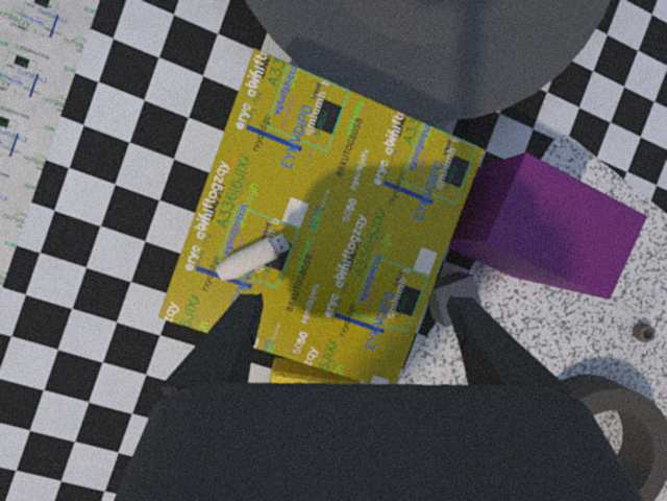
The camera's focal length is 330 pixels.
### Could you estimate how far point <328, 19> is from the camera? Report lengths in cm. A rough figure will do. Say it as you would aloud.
Twenty-one centimetres

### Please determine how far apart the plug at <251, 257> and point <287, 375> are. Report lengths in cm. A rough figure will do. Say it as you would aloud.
Nine centimetres

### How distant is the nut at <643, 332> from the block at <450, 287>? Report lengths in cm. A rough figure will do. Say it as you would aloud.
Seventeen centimetres

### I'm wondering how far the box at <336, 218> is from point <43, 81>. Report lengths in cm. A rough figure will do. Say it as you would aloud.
One hundred seven centimetres

